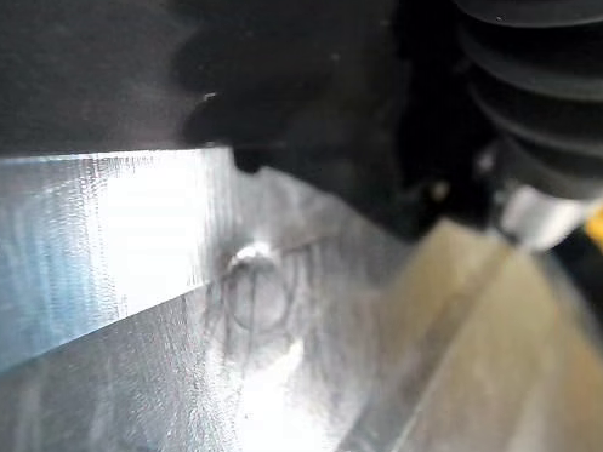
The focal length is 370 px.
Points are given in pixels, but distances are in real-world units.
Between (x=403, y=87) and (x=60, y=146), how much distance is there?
0.232ft

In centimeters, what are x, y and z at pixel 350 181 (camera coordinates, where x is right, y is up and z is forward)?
(1.2, 1.1, 8.7)

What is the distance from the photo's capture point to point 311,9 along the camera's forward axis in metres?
0.067

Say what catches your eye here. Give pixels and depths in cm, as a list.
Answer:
- housing [60, 34]: 4.9 cm

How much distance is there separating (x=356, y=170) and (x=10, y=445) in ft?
0.250

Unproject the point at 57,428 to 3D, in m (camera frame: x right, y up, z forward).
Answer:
(-0.033, -0.027, 0.050)

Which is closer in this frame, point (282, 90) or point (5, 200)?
point (5, 200)

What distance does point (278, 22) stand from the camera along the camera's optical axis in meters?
0.065

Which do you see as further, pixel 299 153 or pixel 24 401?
pixel 299 153

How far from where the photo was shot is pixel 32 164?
5.0 cm

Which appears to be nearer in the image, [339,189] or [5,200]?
[5,200]

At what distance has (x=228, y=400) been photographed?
7.1 centimetres

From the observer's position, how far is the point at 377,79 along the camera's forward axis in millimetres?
82

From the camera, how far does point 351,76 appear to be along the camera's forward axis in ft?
0.254

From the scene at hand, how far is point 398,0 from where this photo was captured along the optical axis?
3.02 inches

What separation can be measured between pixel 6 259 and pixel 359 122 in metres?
0.068

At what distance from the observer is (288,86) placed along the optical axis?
7.0 cm
